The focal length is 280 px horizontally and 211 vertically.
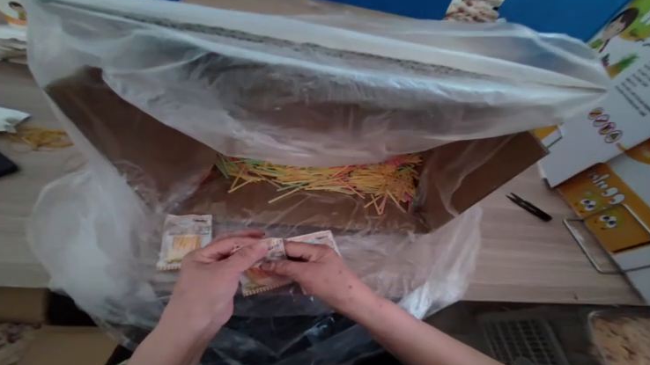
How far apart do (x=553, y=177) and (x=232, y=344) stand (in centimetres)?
77.6

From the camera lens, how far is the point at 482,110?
18.9 cm

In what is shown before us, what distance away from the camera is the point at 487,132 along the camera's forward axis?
21.2cm

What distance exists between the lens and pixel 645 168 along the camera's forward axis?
0.48 m

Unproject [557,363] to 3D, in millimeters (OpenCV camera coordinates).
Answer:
(652, 673, 655)

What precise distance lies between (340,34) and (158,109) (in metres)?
0.13

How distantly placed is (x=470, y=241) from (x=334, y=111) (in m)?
0.35

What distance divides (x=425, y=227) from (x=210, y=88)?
40.2cm

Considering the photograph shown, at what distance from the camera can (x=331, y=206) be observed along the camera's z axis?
0.45 metres

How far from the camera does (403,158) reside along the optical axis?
51.7 centimetres

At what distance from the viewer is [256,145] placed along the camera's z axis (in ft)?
0.60

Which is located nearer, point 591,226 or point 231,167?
point 231,167

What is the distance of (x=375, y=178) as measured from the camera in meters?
0.51

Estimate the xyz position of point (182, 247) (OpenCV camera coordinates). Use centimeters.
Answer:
(-19.2, 11.8, 36.5)

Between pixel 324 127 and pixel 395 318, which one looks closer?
pixel 324 127

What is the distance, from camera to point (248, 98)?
16.0 centimetres

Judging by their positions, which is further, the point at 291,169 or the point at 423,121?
the point at 291,169

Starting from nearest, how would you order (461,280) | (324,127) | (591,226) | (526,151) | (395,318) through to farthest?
(324,127), (395,318), (526,151), (461,280), (591,226)

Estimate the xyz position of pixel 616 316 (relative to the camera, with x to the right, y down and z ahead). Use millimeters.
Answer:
(795, 481, 655)

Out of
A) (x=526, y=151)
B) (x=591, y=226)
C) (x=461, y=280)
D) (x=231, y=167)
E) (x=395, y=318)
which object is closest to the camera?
(x=395, y=318)

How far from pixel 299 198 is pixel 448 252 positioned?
25.2cm

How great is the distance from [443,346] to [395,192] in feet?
1.04

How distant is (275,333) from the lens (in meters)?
0.37
